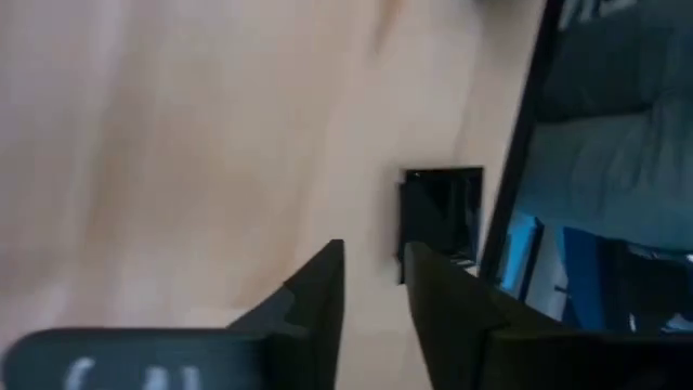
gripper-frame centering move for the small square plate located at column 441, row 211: right 4.4 cm / down 2.2 cm
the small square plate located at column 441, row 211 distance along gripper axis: 9.5 cm
